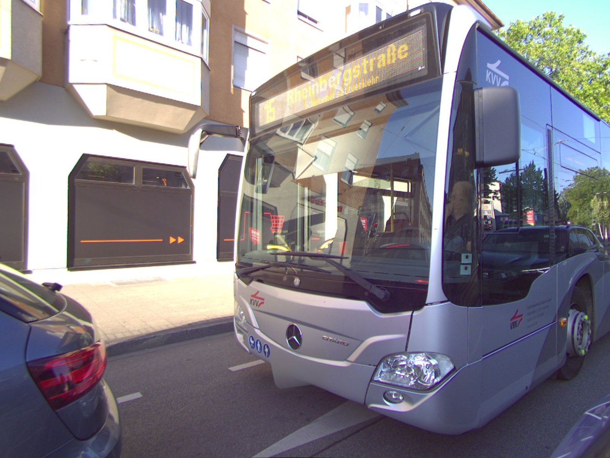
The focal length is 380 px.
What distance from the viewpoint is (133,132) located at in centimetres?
880

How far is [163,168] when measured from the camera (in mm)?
9373

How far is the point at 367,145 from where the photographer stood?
9.66 ft

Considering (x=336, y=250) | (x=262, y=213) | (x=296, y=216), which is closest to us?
(x=336, y=250)

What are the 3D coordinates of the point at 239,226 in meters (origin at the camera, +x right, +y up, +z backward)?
(-0.68, 0.03, -3.93)

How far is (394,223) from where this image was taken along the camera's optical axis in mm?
5621

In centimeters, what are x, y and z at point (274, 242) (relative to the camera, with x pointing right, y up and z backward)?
(-35, -15, -427)

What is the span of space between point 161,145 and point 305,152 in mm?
6909

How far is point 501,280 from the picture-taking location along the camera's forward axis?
6.74m

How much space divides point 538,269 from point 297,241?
4.59 metres

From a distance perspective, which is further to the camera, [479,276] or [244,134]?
[479,276]

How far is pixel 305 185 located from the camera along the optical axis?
4721 mm

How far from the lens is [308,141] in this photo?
345 cm

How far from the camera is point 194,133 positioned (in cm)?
376

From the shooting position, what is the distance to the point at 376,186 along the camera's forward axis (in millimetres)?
3789

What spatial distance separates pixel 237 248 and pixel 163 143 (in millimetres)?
6477

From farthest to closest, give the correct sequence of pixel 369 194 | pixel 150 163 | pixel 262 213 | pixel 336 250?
pixel 150 163
pixel 262 213
pixel 369 194
pixel 336 250

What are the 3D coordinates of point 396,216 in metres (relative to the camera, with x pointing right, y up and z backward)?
(1.31, 0.18, -5.49)

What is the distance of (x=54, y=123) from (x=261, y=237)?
6.23 meters

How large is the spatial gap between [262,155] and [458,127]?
2142mm

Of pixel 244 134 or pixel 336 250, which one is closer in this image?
pixel 336 250

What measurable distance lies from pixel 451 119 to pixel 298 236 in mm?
2684

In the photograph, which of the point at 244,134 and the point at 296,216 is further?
the point at 296,216
